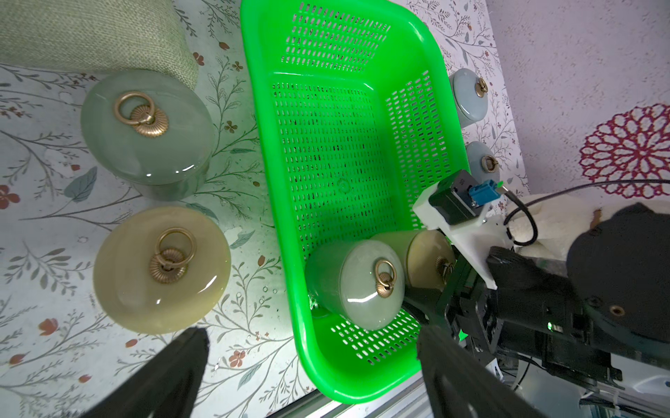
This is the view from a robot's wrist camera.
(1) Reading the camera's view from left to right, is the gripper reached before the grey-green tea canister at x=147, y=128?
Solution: No.
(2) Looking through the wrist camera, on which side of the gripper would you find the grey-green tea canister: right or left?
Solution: Left.
